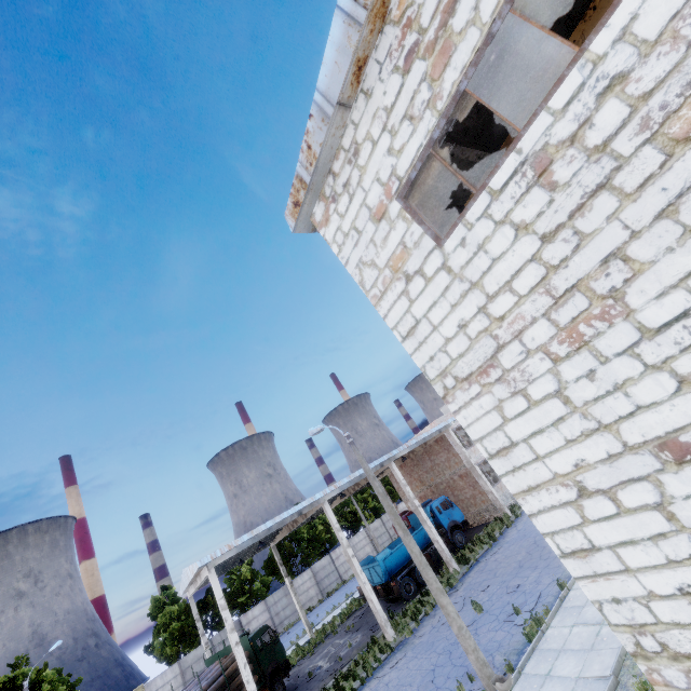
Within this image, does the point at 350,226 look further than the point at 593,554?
Yes

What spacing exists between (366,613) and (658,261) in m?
30.5

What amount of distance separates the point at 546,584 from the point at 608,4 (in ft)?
59.7

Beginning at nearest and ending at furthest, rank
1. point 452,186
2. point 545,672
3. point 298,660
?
point 452,186
point 545,672
point 298,660

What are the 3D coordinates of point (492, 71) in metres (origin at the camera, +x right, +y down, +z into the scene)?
(2.45, -4.55, 5.74)

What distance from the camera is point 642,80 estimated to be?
274 cm

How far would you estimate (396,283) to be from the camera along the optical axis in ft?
16.9

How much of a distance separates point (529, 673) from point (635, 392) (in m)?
12.0

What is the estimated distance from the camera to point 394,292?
5227 mm

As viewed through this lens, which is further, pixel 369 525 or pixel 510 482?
pixel 369 525

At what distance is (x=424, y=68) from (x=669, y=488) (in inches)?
202

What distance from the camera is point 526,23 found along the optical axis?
19.2ft

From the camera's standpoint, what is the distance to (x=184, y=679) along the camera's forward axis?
3256 cm

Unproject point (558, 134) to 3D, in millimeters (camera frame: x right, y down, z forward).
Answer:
(2001, -1981, 3242)

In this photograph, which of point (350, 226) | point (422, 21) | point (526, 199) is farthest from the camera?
point (350, 226)

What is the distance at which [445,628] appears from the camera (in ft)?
52.5

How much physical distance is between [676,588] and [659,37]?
187 inches

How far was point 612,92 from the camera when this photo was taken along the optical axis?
2895 millimetres

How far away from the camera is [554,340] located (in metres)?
3.64

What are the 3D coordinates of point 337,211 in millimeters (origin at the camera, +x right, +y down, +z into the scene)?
(-137, -2277, 5852)

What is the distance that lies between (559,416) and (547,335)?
897 mm

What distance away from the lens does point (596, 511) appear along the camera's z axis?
3660 mm

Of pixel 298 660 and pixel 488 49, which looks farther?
pixel 298 660
